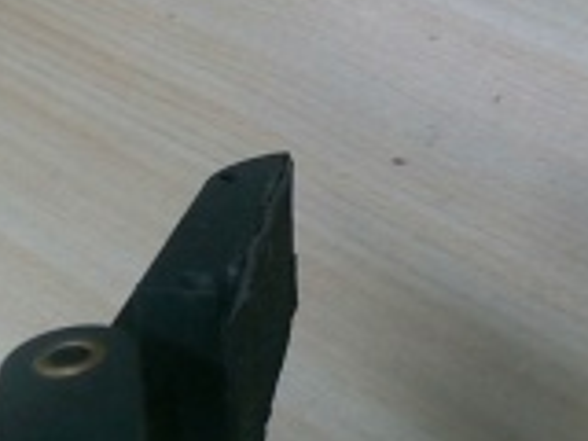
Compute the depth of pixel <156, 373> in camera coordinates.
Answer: 2.9 inches.
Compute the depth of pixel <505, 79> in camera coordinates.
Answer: 5.8 inches.
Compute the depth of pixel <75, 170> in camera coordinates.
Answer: 6.4 inches.
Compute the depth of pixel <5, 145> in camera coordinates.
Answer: 6.7 inches.
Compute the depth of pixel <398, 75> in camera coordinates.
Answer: 6.0 inches.
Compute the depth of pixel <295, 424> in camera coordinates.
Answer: 5.3 inches.
